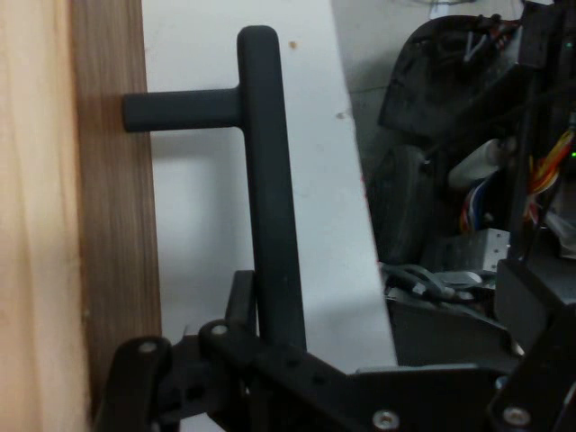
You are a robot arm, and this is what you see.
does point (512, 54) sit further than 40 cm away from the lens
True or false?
True

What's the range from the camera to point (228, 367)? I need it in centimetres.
Roughly 12.8 cm.

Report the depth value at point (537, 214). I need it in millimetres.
It's about 531 mm away.

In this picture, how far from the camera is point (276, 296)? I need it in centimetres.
About 17.1 cm.

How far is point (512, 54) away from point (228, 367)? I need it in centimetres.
It's about 49.2 cm.

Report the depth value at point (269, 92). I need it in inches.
About 7.1 in from the camera.

